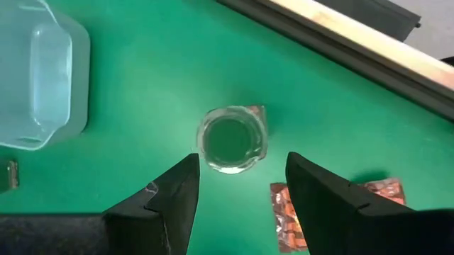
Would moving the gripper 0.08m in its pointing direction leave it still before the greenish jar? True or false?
false
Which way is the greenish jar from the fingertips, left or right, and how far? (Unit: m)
left 0.006
